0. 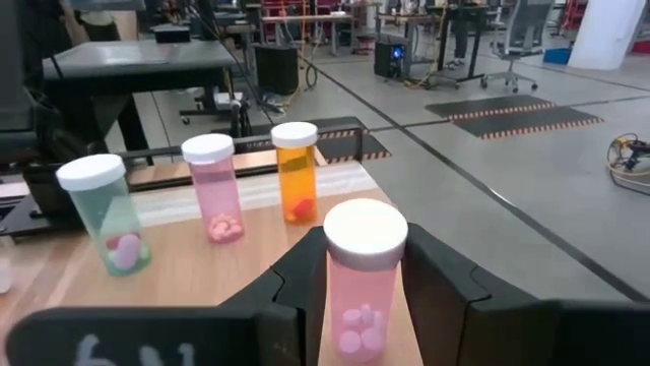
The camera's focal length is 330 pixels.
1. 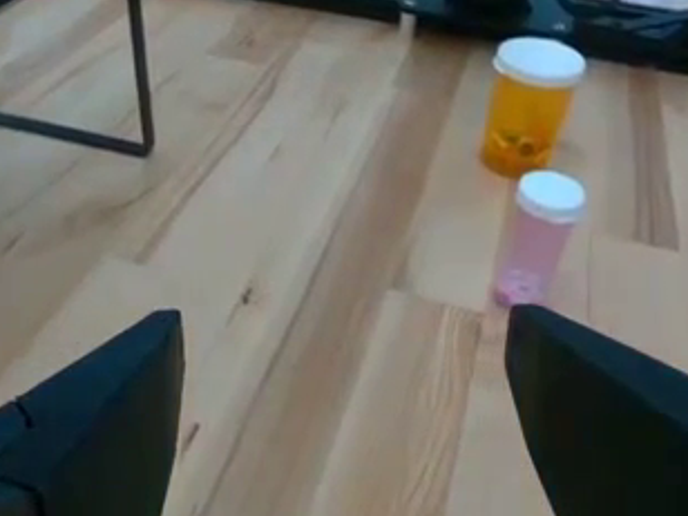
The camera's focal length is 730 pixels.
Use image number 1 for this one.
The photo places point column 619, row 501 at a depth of 8.2 cm.
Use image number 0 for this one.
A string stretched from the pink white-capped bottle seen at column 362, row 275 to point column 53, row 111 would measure 49.7 cm.
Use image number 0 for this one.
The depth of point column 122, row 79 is 73.9 cm.
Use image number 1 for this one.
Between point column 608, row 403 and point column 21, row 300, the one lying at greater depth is point column 21, row 300.
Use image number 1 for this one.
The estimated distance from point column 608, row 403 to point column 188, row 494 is 19.9 cm.
